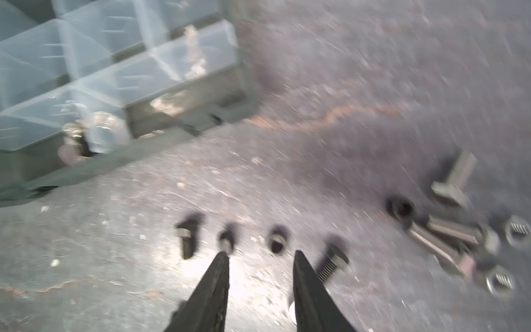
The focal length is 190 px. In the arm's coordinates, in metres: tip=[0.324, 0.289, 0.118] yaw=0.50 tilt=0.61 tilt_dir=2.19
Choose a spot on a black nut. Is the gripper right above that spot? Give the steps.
Black nut: pixel (277, 238)
Spot straight below the gripper: (267, 224)
Gap right in the image ≈ 0.011 m
Gap up in the image ≈ -0.012 m
Image right, in the arm's axes = (cos(yaw), sin(yaw)) = (cos(0.50), sin(0.50)) = (0.878, 0.479)
Image up, in the arm's axes = (-sin(yaw), cos(yaw)) = (-0.479, 0.878)
Move = gap right × image right + gap up × image up = 0.011 × (0.878, 0.479) + (-0.012) × (-0.479, 0.878) = (0.015, -0.005) m
New position = tip + move = (0.324, 0.289) + (0.015, -0.005) = (0.339, 0.284) m
Distance to move = √(0.015² + (-0.005)²) = 0.016 m
Lined up (within 0.02 m)? 0.016 < 0.02, so yes
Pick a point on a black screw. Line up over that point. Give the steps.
Black screw: pixel (332, 259)
Spot straight below the gripper: (267, 224)
Gap right in the image ≈ 0.060 m
Gap up in the image ≈ -0.025 m
Image right, in the arm's axes = (cos(yaw), sin(yaw)) = (cos(0.50), sin(0.50)) = (0.878, 0.479)
Image up, in the arm's axes = (-sin(yaw), cos(yaw)) = (-0.479, 0.878)
Move = gap right × image right + gap up × image up = 0.060 × (0.878, 0.479) + (-0.025) × (-0.479, 0.878) = (0.065, 0.007) m
New position = tip + move = (0.324, 0.289) + (0.065, 0.007) = (0.389, 0.296) m
Distance to move = √(0.065² + 0.007²) = 0.065 m
Lined up to begin with (within 0.02 m)? 0.065 ≥ 0.02, so no
